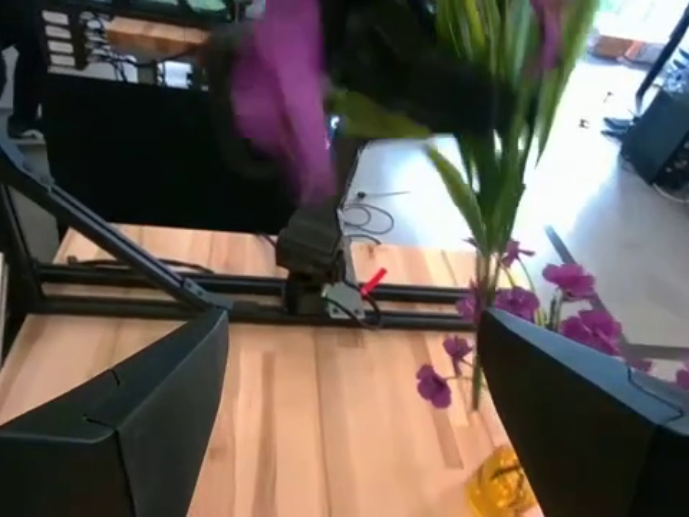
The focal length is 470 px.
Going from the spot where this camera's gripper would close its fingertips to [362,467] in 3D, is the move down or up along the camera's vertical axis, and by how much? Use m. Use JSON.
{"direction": "down", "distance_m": 0.217}

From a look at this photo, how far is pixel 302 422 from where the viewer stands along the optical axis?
21.64 inches

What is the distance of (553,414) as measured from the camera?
82 millimetres

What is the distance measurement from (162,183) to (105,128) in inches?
9.54

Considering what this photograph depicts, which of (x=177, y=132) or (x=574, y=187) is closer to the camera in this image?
(x=177, y=132)

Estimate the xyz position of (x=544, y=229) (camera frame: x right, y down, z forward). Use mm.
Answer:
(1063, -158, 2543)

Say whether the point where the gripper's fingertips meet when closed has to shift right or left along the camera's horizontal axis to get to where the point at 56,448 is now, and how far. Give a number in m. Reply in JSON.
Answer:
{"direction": "left", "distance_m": 0.034}

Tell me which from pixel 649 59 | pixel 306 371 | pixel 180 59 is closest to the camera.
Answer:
pixel 306 371

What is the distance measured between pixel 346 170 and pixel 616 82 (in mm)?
4310

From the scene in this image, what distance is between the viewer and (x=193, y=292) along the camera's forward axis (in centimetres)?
58.9

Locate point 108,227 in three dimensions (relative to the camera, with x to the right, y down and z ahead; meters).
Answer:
(-0.268, -0.035, 0.515)

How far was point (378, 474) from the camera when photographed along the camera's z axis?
52.4 cm

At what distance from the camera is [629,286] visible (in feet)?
7.613

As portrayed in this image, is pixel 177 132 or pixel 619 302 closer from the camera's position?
pixel 177 132

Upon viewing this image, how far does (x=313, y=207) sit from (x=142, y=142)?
3.721 ft

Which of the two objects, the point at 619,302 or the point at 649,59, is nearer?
the point at 619,302

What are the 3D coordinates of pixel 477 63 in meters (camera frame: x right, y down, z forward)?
(0.047, -0.070, 0.169)

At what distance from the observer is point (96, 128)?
145.6 centimetres

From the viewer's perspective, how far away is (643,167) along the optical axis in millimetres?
3172

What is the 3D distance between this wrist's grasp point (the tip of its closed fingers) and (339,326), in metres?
0.561

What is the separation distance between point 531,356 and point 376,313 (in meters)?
0.589

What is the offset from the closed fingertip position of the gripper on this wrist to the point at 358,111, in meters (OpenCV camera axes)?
(0.001, -0.082, 0.096)

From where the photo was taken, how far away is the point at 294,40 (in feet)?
0.617

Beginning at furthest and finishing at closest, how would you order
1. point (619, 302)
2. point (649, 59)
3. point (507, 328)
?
point (649, 59) → point (619, 302) → point (507, 328)

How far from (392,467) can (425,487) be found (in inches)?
1.61

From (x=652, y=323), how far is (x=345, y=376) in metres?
2.080

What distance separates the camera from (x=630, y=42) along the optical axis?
4.028 meters
